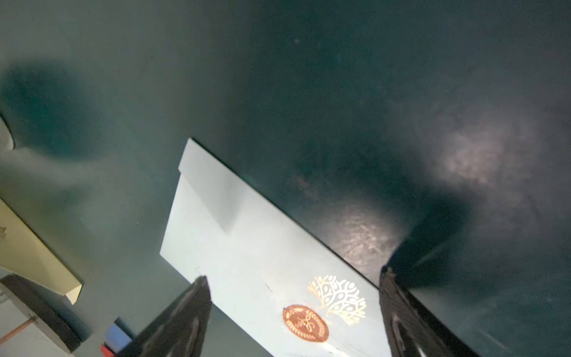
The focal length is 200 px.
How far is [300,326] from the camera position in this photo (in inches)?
4.93

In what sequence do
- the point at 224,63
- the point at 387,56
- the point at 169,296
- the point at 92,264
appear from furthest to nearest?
the point at 92,264 > the point at 169,296 > the point at 224,63 > the point at 387,56

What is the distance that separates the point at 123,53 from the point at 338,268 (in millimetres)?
150

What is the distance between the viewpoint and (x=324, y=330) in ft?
0.39

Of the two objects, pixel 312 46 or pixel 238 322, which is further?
pixel 238 322

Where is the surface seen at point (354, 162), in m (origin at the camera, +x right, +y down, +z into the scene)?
(0.025, -0.005, 0.079)

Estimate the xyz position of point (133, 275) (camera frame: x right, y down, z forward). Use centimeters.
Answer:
(-16.6, 9.9, 21.0)

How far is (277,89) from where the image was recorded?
8.0 centimetres

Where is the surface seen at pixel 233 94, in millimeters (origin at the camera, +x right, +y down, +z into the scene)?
(-25, -33, 88)

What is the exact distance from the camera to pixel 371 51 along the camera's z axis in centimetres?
6.4

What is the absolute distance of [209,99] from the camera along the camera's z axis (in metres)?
0.09

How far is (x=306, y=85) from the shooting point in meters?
0.07

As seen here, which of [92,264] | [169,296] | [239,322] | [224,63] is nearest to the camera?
[224,63]

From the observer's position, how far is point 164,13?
86 mm

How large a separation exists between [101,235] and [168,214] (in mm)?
124

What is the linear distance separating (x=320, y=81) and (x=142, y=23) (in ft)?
0.29

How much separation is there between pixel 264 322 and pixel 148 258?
0.12 meters

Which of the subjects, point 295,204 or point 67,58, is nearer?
point 295,204

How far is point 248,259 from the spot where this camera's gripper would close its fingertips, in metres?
0.04

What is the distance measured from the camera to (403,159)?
72 mm

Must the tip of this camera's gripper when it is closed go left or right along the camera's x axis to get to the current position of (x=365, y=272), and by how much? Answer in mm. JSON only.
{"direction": "right", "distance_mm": 35}

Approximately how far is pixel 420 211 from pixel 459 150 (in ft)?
0.08

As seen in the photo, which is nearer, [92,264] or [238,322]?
[238,322]

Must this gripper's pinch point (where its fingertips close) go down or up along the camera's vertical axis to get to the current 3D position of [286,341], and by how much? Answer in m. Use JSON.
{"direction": "down", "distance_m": 0.057}

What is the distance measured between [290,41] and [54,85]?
0.17 meters

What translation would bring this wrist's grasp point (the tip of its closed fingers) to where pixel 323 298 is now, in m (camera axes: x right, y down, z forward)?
(0.018, 0.012, 0.014)

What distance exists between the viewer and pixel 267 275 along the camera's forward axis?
0.12m
